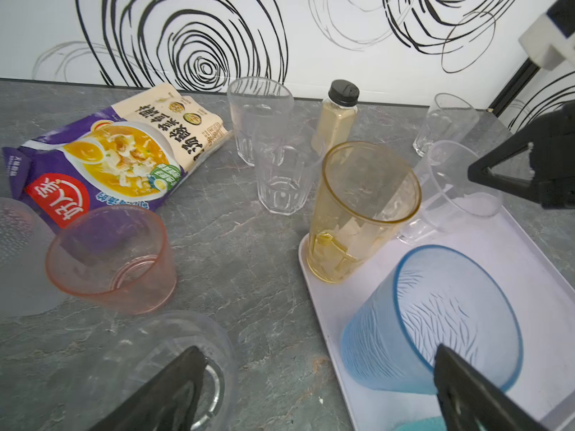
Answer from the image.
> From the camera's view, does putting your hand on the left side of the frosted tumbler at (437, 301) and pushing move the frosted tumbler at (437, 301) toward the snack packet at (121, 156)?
No.
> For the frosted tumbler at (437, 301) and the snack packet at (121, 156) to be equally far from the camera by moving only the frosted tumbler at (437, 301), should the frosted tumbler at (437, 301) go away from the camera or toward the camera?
Away from the camera.
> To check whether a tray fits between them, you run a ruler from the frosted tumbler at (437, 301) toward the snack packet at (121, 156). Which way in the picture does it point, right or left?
Left.
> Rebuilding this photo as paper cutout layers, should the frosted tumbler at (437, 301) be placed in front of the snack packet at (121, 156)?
Yes.
